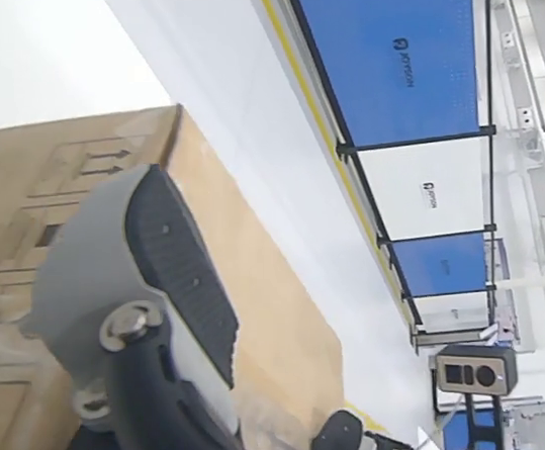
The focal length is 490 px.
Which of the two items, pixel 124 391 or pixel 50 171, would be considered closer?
pixel 124 391

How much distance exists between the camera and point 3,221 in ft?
0.751

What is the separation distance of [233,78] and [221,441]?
2.140 meters

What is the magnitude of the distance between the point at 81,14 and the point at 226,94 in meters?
1.659

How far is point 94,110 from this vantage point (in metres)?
0.446

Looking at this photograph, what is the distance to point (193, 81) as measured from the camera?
72.12 inches

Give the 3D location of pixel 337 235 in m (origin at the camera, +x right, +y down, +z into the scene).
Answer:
(0.428, 0.071, 3.285)

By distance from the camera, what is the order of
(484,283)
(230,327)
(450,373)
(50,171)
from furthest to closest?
1. (484,283)
2. (450,373)
3. (50,171)
4. (230,327)

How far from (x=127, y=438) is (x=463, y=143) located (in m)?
3.495

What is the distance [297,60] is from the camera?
280.2cm

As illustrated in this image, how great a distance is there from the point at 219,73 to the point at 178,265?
6.582ft

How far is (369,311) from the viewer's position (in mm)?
3943

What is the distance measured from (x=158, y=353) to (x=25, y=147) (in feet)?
0.699

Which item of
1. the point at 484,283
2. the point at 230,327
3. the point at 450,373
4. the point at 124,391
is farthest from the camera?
the point at 484,283

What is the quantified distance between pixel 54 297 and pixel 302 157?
2.765 m

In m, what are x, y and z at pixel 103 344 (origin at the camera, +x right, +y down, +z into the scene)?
(-0.026, 0.019, 0.089)

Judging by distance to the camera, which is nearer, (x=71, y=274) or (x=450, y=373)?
(x=71, y=274)

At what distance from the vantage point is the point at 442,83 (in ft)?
9.297

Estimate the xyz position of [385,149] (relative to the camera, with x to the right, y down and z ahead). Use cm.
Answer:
(79.5, -54.2, 340.0)

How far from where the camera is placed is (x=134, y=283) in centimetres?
9.6

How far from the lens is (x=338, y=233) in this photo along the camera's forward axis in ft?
10.931

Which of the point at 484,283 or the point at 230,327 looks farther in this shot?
the point at 484,283

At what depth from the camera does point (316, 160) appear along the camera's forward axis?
300.6cm
